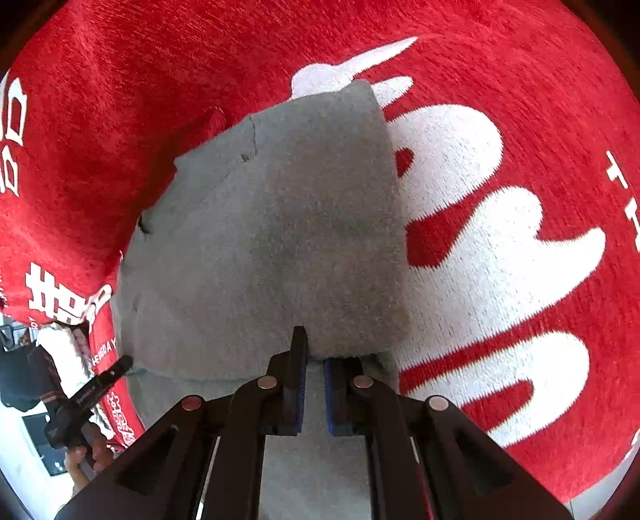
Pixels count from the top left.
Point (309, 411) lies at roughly 12.2 cm from the camera.
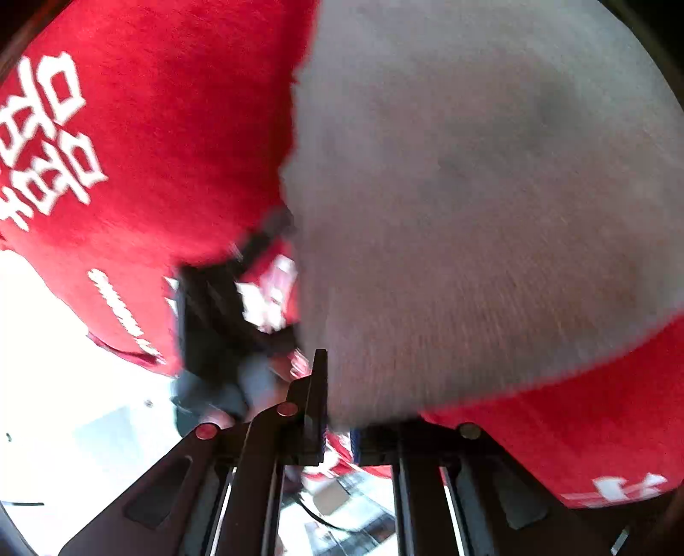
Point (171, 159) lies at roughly 20.4 cm from the camera.
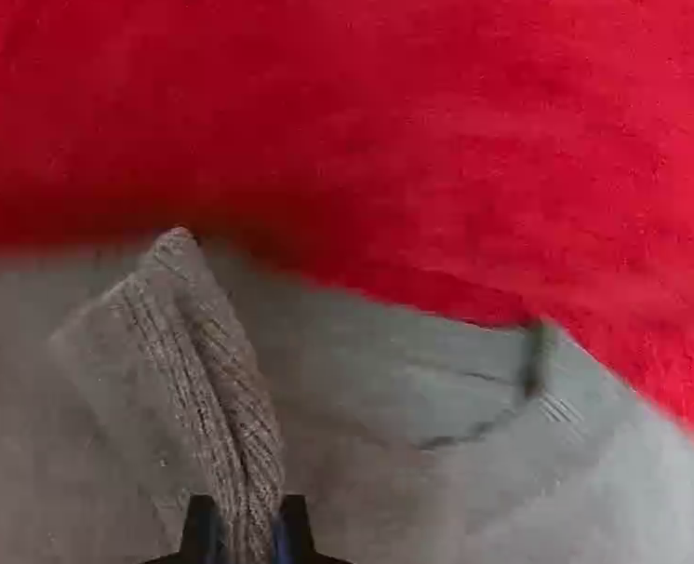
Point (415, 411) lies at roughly 19.1 cm from the camera.
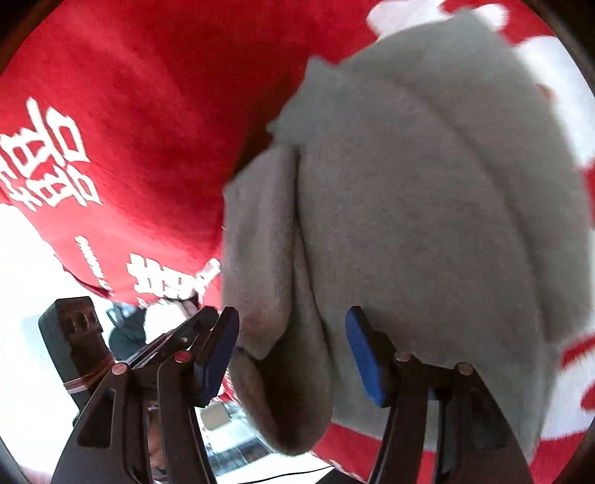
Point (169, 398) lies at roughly 5.3 cm from the camera.
